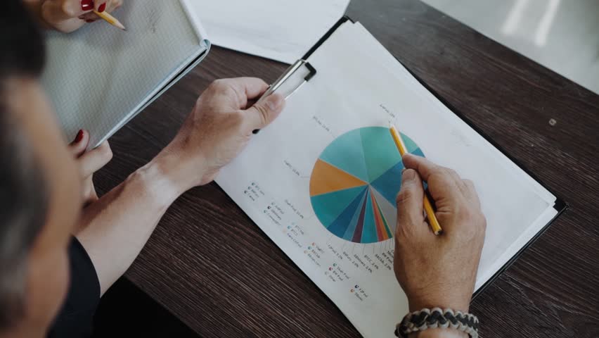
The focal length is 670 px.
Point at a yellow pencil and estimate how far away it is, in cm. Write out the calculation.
Position in the image: (427, 201)
Opposite edges: (390, 122), (439, 234)
Size in the image = √((439 - 390)² + (234 - 122)²) = 122 px
Actual size ≈ 11.7 cm
Distance = focal length · actual size / size in the image = 670 · 11.7 / 122 = 64.3 cm
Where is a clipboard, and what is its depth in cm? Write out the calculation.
Position in the image: (309, 72)
Opposite edges: (303, 58), (550, 224)
Size in the image = √((550 - 303)² + (224 - 58)²) = 298 px
Actual size ≈ 31.9 cm
Distance = focal length · actual size / size in the image = 670 · 31.9 / 298 = 71.7 cm
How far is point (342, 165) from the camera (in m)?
0.702
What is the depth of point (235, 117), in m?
0.687
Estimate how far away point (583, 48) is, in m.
0.866
